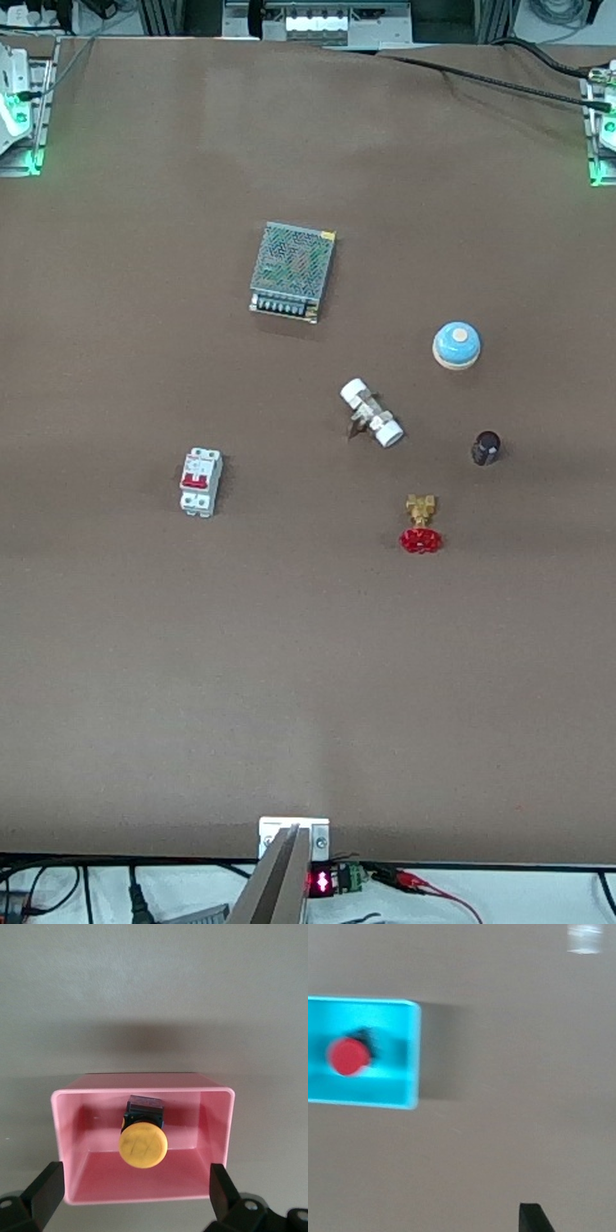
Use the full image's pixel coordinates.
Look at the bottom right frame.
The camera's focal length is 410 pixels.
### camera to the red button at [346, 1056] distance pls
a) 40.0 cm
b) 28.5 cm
a

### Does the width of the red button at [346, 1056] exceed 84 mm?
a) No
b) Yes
a

